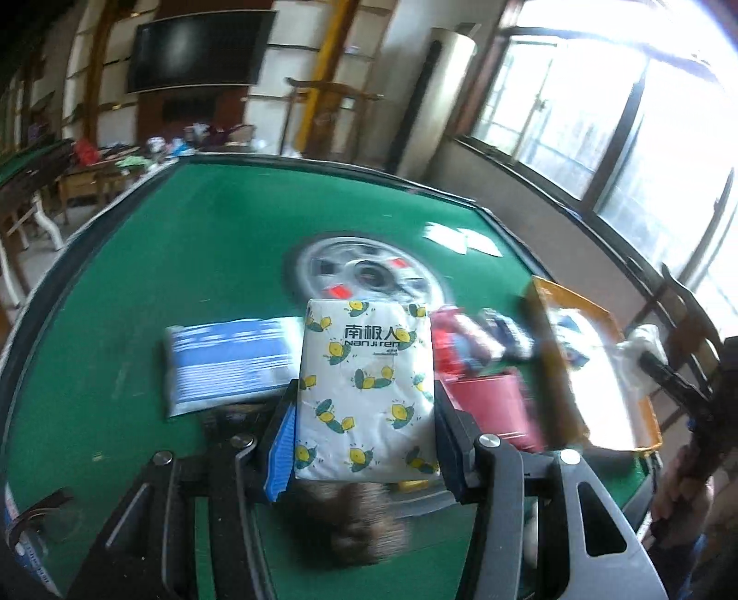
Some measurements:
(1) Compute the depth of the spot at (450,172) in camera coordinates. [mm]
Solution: The camera is 2032mm from the spot at (450,172).
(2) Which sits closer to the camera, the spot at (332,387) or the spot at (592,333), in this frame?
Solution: The spot at (332,387) sits closer.
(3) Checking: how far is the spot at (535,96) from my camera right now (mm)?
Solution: The depth is 1226mm.
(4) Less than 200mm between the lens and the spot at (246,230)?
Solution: No.
